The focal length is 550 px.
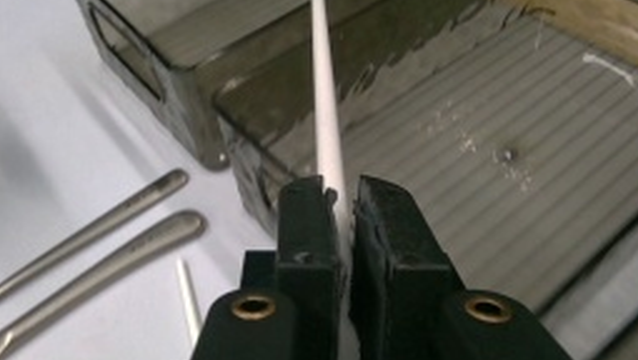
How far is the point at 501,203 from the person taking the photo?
0.923 ft

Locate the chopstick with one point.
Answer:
(324, 91)

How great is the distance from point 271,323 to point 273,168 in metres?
0.15

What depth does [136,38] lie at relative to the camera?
26.7cm

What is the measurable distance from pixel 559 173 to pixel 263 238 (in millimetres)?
157

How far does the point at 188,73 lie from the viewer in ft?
0.81

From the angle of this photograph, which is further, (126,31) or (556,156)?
(556,156)

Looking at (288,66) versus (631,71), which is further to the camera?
(631,71)

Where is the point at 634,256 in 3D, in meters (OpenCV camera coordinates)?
(0.143, 0.035, 0.256)

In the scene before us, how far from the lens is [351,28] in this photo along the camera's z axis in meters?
0.28

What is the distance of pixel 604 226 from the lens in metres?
0.27

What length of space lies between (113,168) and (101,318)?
0.10 meters

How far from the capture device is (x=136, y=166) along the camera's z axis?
1.030 ft

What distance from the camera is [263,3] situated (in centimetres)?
40.7

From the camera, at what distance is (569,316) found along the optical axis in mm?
241

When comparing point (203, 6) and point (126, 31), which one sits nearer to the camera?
point (126, 31)

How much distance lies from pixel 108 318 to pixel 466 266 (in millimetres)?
171

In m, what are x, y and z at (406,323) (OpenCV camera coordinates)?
(0.012, 0.020, 0.075)
